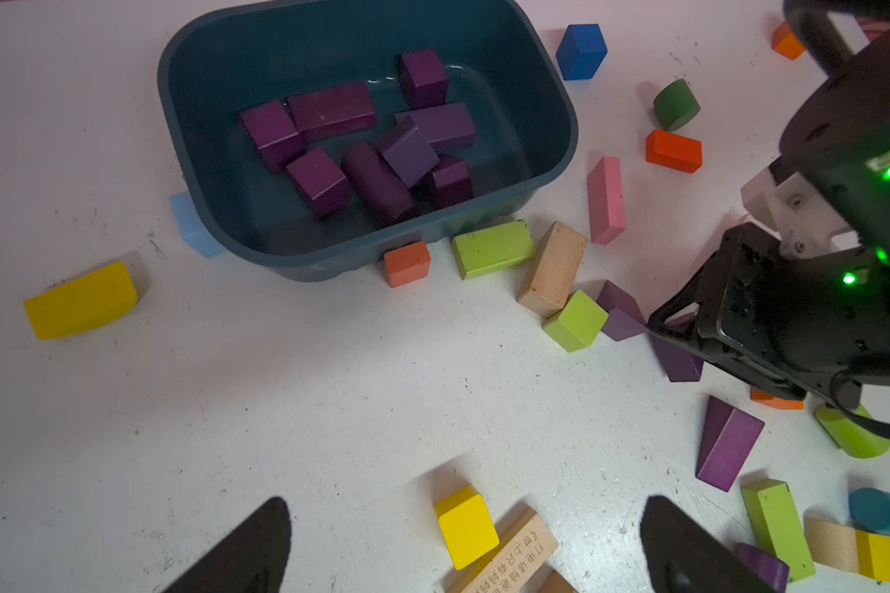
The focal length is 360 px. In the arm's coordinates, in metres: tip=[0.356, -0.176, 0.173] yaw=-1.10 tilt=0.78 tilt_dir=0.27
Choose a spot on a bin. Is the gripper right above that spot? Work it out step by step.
Bin: pixel (203, 135)
Spot straight below the gripper: (418, 466)
Error right in the image ~ -0.145 m
Error up in the image ~ 0.187 m
Image right, in the arm's axes = (cos(yaw), sin(yaw)) = (cos(-1.10), sin(-1.10)) = (0.454, -0.891)
Image up, in the arm's axes = (-sin(yaw), cos(yaw)) = (0.891, 0.454)
Move = error right * image right + error up * image up = -0.145 * (0.454, -0.891) + 0.187 * (0.891, 0.454) = (0.101, 0.214) m
Target = tip + move = (0.356, -0.176) + (0.101, 0.214) = (0.457, 0.038) m
Length of the move = sqrt(0.101**2 + 0.214**2) = 0.237 m
Lined up (within 0.02 m)? 0.237 >= 0.02, so no
